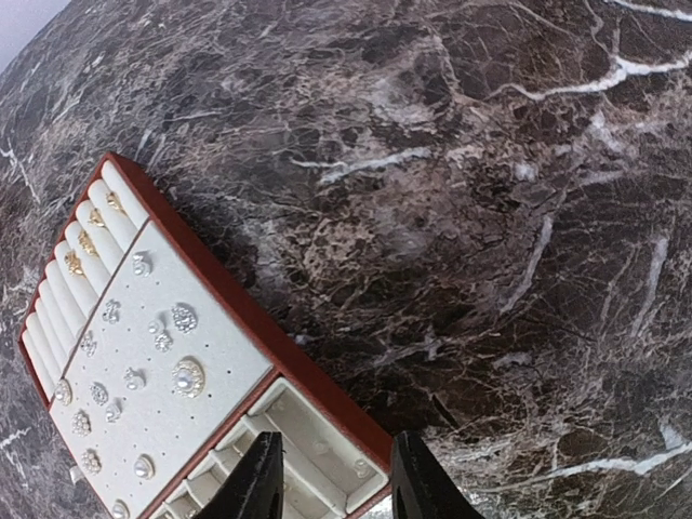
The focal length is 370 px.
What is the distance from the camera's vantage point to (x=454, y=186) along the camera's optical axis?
0.14m

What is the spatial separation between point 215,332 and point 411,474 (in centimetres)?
9.2

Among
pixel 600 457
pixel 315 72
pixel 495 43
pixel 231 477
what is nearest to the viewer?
pixel 231 477

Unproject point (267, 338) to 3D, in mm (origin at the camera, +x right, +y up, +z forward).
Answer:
(-25, -29, 135)

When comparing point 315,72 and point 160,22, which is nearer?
point 315,72

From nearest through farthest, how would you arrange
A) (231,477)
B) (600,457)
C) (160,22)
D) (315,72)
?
(231,477) → (600,457) → (315,72) → (160,22)

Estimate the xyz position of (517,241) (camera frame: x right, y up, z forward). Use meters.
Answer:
(0.068, 0.007, 0.128)

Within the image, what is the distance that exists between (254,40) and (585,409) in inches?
9.34

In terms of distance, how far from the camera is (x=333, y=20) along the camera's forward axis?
165mm

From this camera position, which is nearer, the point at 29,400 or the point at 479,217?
the point at 479,217

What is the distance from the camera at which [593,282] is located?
0.12 metres

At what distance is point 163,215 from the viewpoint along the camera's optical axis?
0.16 meters

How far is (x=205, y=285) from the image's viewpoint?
0.457 ft

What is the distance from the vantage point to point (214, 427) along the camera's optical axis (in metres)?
0.13

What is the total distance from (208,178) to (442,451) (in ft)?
0.53

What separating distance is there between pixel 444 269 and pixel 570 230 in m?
0.05

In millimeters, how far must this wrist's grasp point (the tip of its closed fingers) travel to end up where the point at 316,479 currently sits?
44

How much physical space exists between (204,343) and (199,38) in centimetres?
18.4

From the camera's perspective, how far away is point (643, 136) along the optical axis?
0.11 m

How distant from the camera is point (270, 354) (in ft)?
0.42

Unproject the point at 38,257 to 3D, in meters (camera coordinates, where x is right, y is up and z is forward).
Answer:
(-0.230, 0.002, 0.223)

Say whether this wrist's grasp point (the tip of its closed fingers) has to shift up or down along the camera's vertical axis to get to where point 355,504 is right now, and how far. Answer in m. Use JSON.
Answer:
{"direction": "down", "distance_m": 0.037}

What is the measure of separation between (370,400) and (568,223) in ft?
0.34

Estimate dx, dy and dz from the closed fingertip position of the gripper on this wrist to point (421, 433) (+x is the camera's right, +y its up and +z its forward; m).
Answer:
(0.033, -0.015, 0.037)

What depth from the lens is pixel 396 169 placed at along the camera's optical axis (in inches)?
5.75

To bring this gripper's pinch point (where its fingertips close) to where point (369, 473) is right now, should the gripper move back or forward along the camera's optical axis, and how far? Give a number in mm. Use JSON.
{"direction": "forward", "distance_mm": 35}
